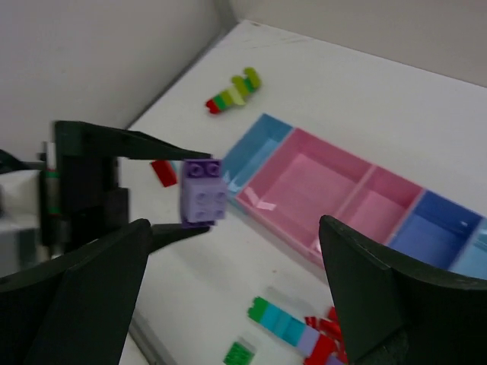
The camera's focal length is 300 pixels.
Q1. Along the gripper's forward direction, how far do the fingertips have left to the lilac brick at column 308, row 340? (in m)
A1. Along where the gripper points, the separation between its tips and the lilac brick at column 308, row 340 is 0.012 m.

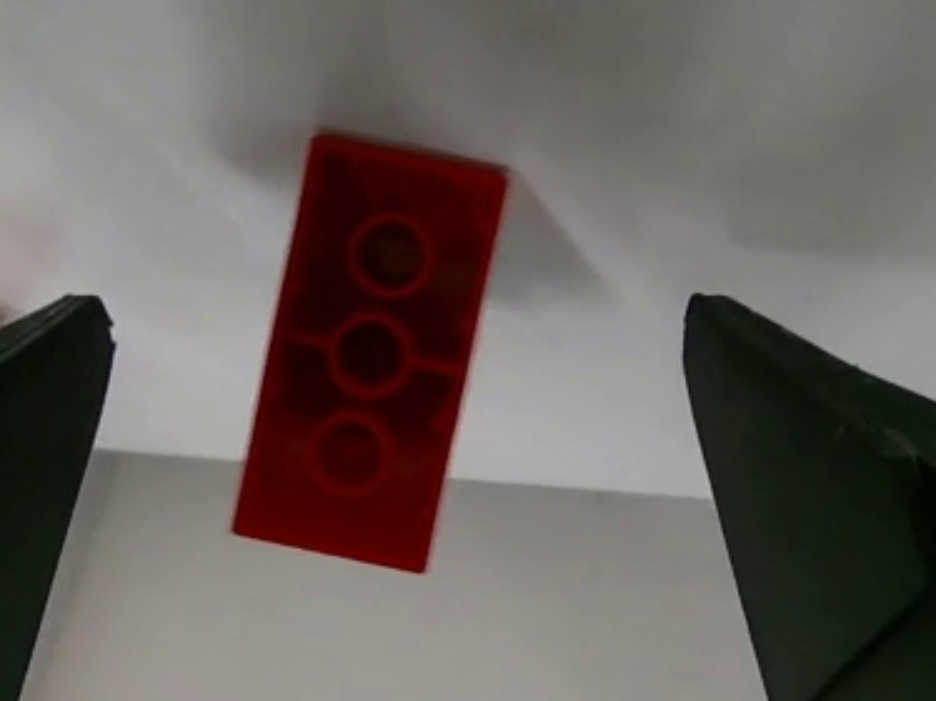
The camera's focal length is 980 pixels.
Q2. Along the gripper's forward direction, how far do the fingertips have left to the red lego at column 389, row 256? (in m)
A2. Along where the gripper points, the separation between its tips and the red lego at column 389, row 256 is 0.009 m.

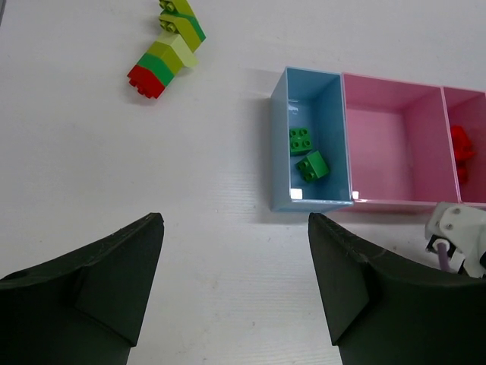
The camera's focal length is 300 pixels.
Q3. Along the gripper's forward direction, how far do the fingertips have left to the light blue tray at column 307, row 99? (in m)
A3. Along where the gripper points, the separation between its tips and the light blue tray at column 307, row 99 is 0.281 m.

